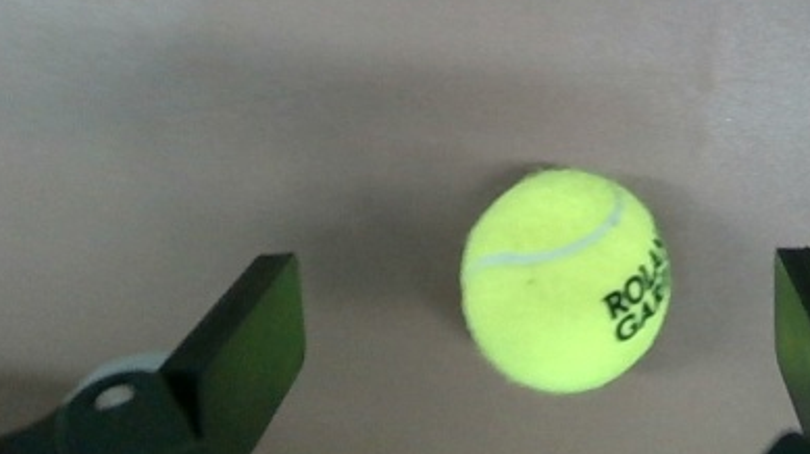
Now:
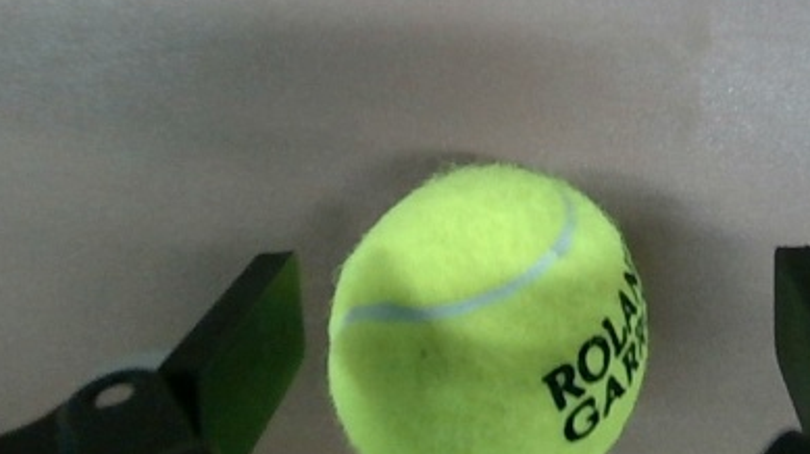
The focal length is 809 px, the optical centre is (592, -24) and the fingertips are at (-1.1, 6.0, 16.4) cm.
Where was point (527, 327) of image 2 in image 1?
[592, 267]
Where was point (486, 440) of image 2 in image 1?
[567, 336]
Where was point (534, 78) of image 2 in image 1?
[589, 110]
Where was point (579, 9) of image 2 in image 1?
[622, 62]
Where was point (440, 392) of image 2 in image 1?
[538, 306]
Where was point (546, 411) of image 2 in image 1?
[604, 319]
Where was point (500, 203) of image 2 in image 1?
[574, 192]
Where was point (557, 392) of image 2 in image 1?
[611, 308]
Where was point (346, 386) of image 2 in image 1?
[476, 304]
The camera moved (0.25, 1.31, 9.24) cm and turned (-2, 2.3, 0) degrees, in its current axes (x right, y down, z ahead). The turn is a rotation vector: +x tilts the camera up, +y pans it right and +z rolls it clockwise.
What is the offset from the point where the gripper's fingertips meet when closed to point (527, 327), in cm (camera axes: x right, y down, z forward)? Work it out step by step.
Match in image 1: (592, 267)
Lens distortion: small
Corrected for the turn = (592, 267) rotated by (2, -2.3, 0) degrees = (560, 236)
Disparity in y = 236 - 327 = -91 px
Pixels from centre = 236 - (-24) = 260 px
Depth = (focal length · move down - pixels from centre · move ahead) / disparity = (809 · 1.31 - 260 · 9.24) / (-91) = (1059.79 - 2402.4) / (-91) = -1342.61 / (-91) = 14.8 cm
Right of the camera = (x - centre x) · depth / focal length = (527 - 592) · 14.8 / 809 = -1.2 cm
Down from the camera = (y - centre y) · depth / focal length = (327 - (-24)) · 14.8 / 809 = 6.4 cm
Offset = (right, down, depth) - fingertips = (-1.2, 6.4, 14.8) - (-1.1, 6.0, 16.4) = (-0.1, 0.4, -1.6) cm
Between the fingers? yes
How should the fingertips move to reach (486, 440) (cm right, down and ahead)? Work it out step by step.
Match in image 1: (567, 336)
Lens distortion: small
Corrected for the turn = (567, 336) rotated by (2, -2.3, 0) degrees = (535, 303)
Disparity in y = 303 - 440 = -137 px
Pixels from centre = 303 - (-24) = 327 px
Depth = (focal length · move down - pixels from centre · move ahead) / disparity = (809 · 1.31 - 327 · 9.24) / (-137) = (1059.79 - 3021.48) / (-137) = -1961.69 / (-137) = 14.3 cm
Right of the camera = (x - centre x) · depth / focal length = (486 - 592) · 14.3 / 809 = -1.9 cm
Down from the camera = (y - centre y) · depth / focal length = (440 - (-24)) · 14.3 / 809 = 8.2 cm
Offset = (right, down, depth) - fingertips = (-1.9, 8.2, 14.3) - (-1.1, 6.0, 16.4) = (-0.8, 2.2, -2.1) cm
Between the fingers? no
